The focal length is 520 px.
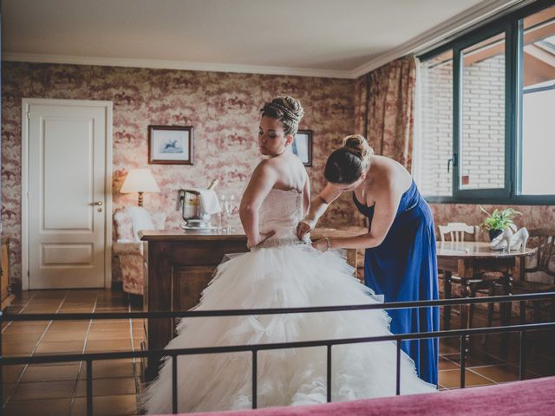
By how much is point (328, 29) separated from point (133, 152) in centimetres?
289

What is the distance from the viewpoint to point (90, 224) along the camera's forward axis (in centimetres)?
651

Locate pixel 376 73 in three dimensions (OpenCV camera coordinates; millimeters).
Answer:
(1278, -1736, 6695)

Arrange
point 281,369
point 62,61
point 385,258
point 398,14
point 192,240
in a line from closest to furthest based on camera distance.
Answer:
point 281,369, point 385,258, point 192,240, point 398,14, point 62,61

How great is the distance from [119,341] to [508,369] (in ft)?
9.37

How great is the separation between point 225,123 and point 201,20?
1916mm

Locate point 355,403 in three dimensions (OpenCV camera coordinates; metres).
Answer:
(0.18, 0.45, 1.19)

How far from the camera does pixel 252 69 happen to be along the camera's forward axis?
6.94 metres

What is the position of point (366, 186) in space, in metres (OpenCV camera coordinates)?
(0.40, -0.10, 2.34)

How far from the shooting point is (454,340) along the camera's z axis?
421 centimetres

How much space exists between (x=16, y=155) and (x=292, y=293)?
5.45m

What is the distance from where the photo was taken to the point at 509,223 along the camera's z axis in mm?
4223

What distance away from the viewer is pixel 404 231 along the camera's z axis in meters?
2.40

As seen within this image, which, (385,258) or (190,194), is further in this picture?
(190,194)

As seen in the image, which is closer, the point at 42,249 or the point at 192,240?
the point at 192,240

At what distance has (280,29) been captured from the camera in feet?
17.6

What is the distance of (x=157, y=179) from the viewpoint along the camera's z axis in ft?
21.9

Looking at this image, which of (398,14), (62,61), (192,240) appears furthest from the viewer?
(62,61)

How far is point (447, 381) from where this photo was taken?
3.19 metres

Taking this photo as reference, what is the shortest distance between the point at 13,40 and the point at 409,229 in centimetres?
527

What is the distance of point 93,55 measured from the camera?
21.0 feet

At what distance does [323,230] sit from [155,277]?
1.10 meters

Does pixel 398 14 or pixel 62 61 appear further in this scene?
pixel 62 61
